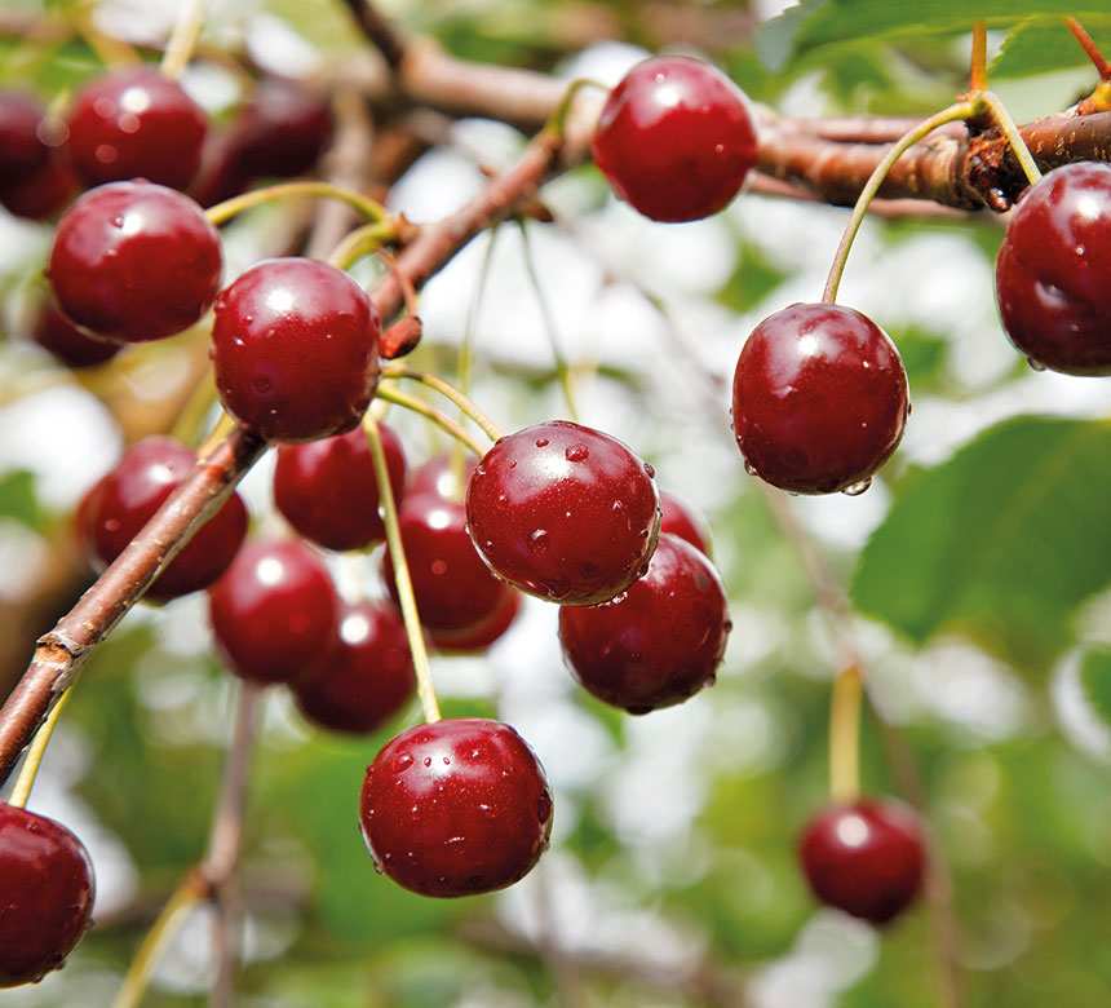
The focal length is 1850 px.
the thin stem at pixel x=402, y=571 tip-to-tip length = 3cm
the dark maroon cherry at pixel x=456, y=808 span across = 2cm
the cherry at pixel x=565, y=513 width (real) = 2cm
